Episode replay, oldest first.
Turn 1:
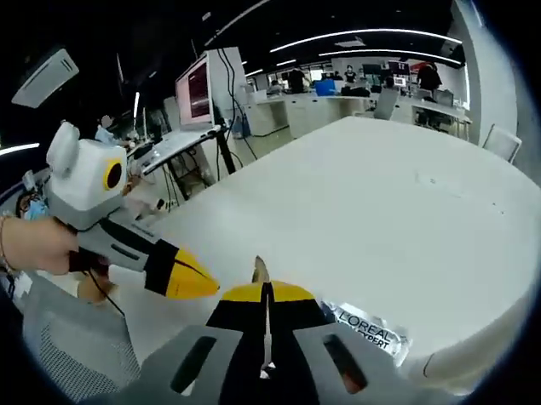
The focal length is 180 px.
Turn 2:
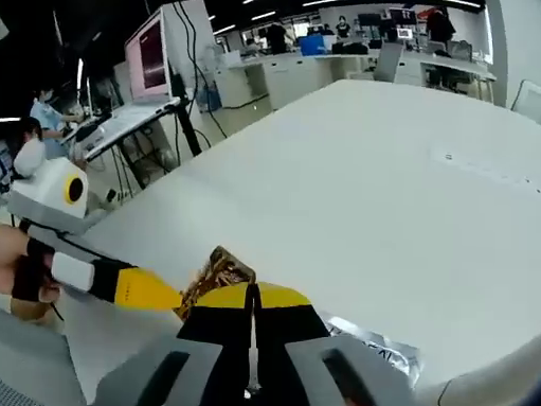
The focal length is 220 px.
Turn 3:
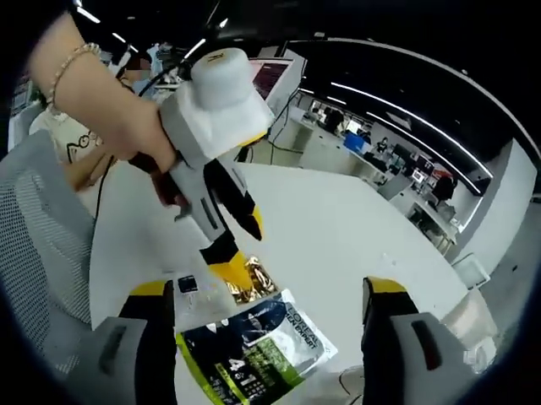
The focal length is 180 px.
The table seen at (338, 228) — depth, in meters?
0.425

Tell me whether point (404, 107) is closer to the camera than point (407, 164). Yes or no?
Yes

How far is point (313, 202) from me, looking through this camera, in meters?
0.493

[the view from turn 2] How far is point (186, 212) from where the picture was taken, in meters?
0.333

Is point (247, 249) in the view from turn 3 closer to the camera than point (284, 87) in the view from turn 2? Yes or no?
Yes

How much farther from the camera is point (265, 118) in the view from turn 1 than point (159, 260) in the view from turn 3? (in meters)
3.129

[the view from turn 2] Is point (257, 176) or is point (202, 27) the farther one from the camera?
point (202, 27)

